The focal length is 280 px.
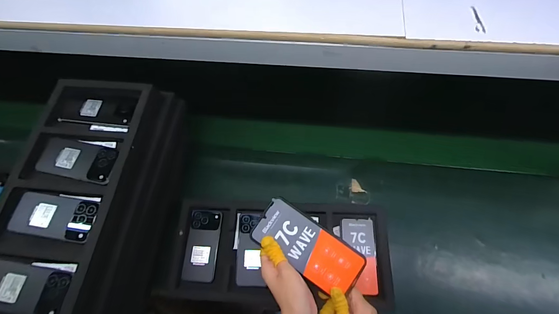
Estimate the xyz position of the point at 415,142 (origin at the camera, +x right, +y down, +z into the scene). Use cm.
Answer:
(41.0, -4.4, 85.3)

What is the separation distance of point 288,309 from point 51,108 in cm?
61.4

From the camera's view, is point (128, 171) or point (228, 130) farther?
point (228, 130)

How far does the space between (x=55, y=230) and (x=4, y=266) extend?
0.299ft

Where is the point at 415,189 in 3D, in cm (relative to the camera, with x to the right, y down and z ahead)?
(35.1, 8.4, 73.4)

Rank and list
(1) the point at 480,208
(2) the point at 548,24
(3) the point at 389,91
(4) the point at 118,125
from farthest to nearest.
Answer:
(3) the point at 389,91
(1) the point at 480,208
(4) the point at 118,125
(2) the point at 548,24

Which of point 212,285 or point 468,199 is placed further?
point 468,199

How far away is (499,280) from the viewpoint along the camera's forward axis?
66.1 cm

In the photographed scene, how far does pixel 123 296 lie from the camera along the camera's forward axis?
0.568m

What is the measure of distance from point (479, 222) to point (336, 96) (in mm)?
502

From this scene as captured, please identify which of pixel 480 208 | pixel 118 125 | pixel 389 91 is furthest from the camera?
pixel 389 91

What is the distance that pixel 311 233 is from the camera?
0.422 meters

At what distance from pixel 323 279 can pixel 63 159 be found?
542 mm

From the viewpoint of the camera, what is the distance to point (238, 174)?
800 millimetres

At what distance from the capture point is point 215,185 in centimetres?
76.2

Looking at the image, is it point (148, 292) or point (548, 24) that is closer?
point (548, 24)

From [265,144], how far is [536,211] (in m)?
0.726

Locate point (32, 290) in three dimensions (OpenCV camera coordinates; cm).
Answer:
(-40.8, 22.0, 46.8)

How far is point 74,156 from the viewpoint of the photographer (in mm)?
566

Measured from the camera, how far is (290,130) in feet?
2.886

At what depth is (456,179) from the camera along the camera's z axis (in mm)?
746

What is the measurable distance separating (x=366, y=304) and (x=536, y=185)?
2.139ft

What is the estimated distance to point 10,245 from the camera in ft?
1.585
